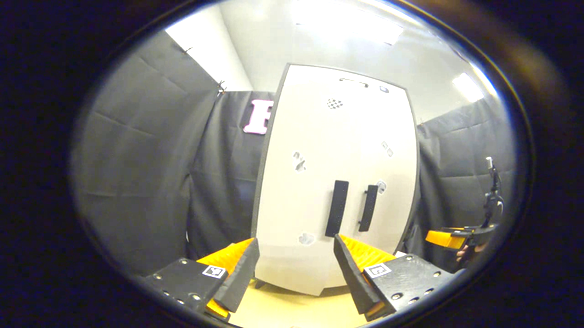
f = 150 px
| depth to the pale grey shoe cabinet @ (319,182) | 371 millimeters. |
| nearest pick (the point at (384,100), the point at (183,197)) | The point at (384,100). |
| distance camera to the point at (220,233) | 939 millimeters. |
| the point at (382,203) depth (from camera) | 377 millimeters. |
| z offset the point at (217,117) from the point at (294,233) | 696 millimeters. |
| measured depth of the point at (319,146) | 387 millimeters. |
